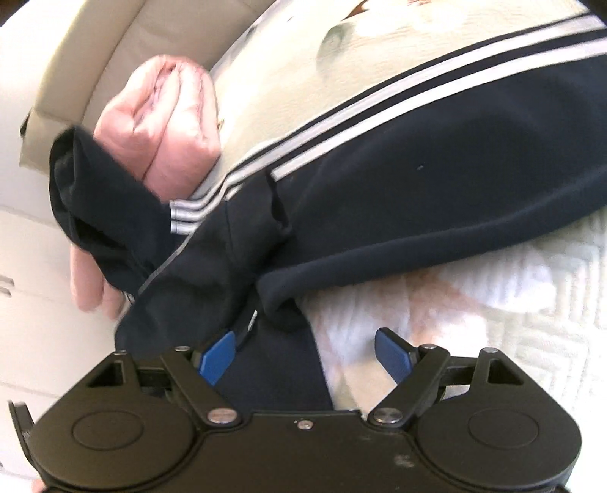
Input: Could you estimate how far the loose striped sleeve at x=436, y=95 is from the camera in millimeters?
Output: 161
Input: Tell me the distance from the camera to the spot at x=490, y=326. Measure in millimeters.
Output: 112
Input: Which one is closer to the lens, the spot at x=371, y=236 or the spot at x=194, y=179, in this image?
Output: spot at x=371, y=236
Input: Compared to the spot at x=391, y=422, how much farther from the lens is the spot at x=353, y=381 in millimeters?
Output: 102
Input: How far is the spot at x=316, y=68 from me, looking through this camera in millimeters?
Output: 294
